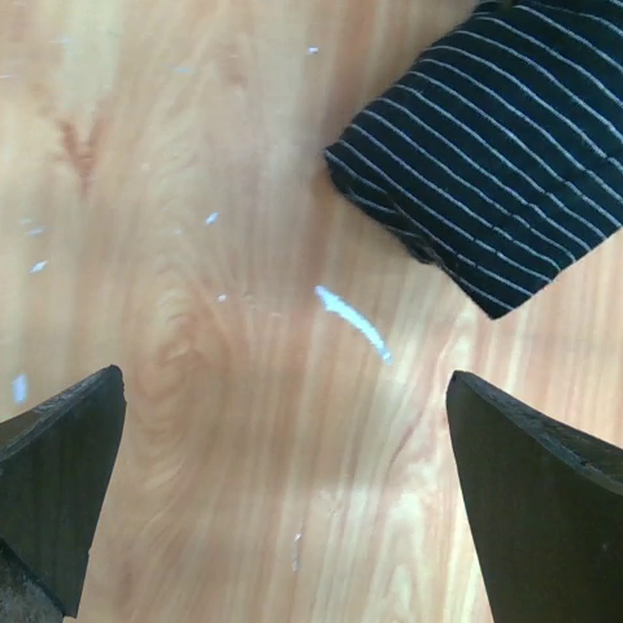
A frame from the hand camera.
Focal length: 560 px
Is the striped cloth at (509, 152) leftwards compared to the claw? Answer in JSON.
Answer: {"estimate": false}
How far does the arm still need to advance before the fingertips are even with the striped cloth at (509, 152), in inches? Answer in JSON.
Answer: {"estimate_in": 1.4}
